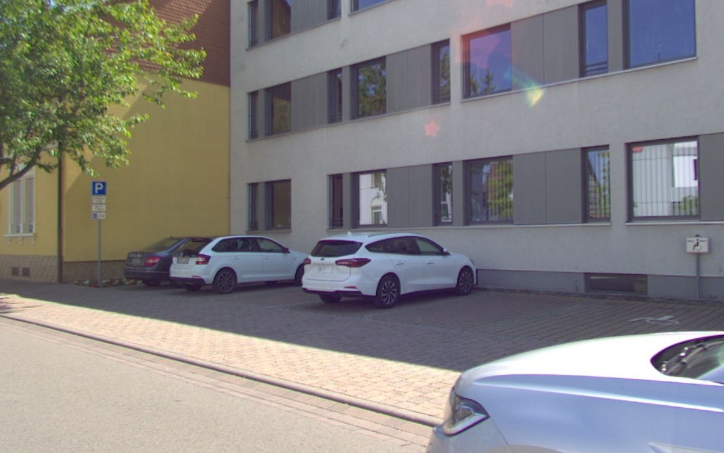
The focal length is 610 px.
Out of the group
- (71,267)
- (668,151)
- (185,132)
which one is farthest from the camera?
(185,132)

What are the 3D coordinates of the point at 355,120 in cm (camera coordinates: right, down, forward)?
(-21, -316, 1859)

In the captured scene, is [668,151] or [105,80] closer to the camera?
[668,151]

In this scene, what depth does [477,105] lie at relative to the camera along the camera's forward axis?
15.6 metres

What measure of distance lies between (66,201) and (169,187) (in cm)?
343

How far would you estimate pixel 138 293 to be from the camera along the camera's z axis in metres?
16.2

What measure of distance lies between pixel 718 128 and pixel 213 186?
649 inches

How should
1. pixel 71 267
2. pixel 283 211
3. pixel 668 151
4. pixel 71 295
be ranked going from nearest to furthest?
pixel 668 151, pixel 71 295, pixel 71 267, pixel 283 211

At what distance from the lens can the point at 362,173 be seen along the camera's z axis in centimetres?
1861

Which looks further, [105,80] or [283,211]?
[283,211]

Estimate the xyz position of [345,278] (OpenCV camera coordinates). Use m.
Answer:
(-0.31, 0.95, 11.53)

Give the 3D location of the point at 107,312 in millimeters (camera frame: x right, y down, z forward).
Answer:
(-5037, 1648, 12251)

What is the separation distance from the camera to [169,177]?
21269 millimetres

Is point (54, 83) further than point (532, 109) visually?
Yes

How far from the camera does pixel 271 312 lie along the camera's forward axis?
11671 millimetres

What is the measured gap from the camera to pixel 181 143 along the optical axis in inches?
851

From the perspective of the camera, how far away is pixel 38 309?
13096 millimetres

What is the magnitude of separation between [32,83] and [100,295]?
5399 mm

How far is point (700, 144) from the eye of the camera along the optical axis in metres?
12.2

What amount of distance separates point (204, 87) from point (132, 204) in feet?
16.6

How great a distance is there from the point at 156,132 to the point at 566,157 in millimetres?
13807

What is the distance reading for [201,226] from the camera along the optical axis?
72.7 ft

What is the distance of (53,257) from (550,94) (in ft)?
50.4
